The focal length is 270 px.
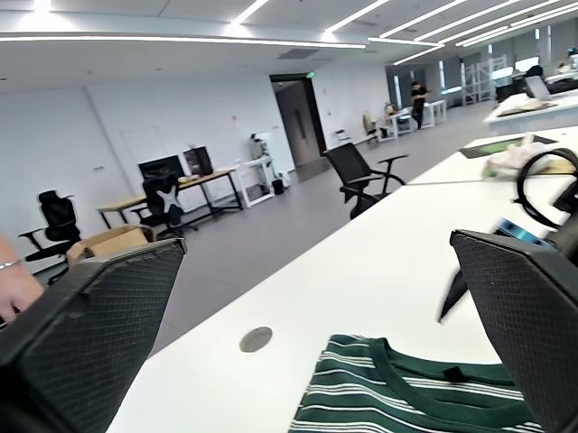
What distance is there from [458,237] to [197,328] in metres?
0.513

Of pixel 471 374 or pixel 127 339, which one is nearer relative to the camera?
pixel 127 339

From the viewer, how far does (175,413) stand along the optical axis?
351 millimetres

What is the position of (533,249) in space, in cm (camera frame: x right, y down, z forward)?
(5.7, 0.4, 6.7)

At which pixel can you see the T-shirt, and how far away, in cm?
[414,397], 27.7 cm

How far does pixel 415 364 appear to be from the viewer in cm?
31.1

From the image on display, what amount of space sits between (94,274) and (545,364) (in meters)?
0.102

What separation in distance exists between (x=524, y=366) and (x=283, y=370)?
1.147 ft

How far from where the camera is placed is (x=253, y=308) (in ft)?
1.730

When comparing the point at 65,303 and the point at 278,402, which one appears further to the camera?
the point at 278,402

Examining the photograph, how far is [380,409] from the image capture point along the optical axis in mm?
277

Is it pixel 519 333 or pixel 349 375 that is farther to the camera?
pixel 349 375

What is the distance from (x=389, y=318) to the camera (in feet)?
1.331

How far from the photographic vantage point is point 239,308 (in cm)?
54.0

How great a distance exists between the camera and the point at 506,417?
0.781ft

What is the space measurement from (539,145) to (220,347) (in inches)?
37.41

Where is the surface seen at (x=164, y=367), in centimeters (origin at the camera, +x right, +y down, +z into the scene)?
(-21.5, 21.7, 43.6)

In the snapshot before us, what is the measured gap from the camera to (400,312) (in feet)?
1.352
